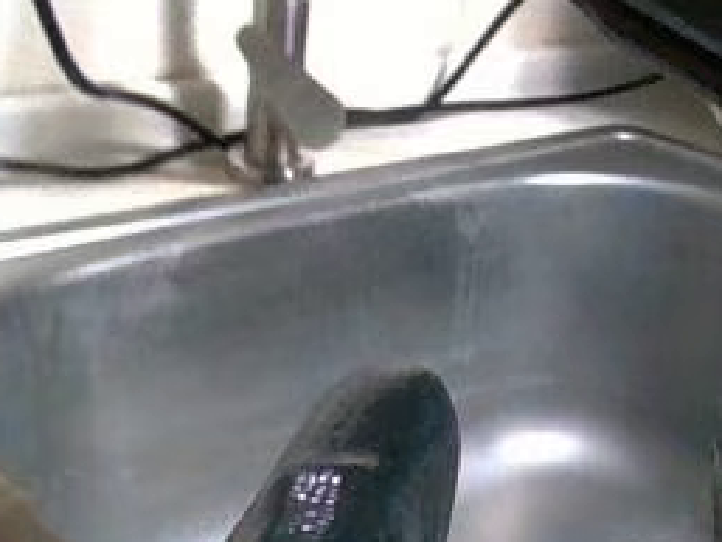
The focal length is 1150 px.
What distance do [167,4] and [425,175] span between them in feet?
0.513

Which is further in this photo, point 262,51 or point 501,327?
point 501,327

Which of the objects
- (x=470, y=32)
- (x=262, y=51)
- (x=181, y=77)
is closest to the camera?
(x=262, y=51)

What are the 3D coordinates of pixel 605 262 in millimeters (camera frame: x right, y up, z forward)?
(145, 5, 661)

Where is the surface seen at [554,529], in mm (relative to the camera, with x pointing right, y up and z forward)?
(112, -149, 639)

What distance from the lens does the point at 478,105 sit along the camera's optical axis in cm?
73.6

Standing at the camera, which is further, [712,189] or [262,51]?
[712,189]

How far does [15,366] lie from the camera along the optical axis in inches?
17.64

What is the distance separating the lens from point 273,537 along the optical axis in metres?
0.071

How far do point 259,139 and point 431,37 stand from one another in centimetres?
19.6

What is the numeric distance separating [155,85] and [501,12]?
0.845 feet

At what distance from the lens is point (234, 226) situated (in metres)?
0.532

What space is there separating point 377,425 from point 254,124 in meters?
0.483

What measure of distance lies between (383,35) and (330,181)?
0.140 m

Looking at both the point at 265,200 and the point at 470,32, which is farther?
the point at 470,32

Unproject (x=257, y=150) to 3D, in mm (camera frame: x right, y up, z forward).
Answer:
(-49, 59, 571)

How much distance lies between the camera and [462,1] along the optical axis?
2.364 feet

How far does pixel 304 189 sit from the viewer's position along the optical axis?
0.573 meters

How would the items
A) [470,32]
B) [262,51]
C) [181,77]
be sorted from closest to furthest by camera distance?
1. [262,51]
2. [181,77]
3. [470,32]

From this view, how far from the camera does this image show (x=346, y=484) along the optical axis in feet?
0.249

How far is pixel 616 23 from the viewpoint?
6.80 inches

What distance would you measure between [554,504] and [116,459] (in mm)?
270

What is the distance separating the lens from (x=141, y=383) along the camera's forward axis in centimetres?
51.1
